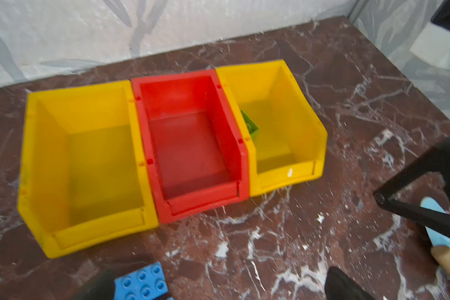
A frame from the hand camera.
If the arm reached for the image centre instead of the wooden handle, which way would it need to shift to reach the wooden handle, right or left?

Right

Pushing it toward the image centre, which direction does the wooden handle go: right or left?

Left

